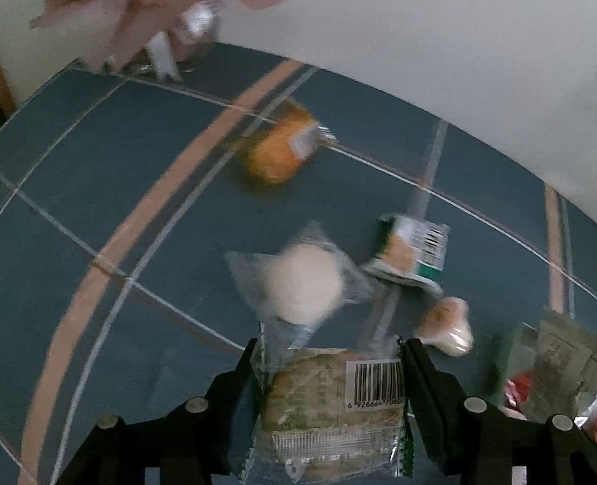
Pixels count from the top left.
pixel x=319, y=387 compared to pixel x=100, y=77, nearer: pixel x=319, y=387
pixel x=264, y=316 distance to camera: 204 millimeters
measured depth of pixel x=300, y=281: 202 millimeters
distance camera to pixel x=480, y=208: 314 millimeters
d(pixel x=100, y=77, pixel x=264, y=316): 455 millimeters
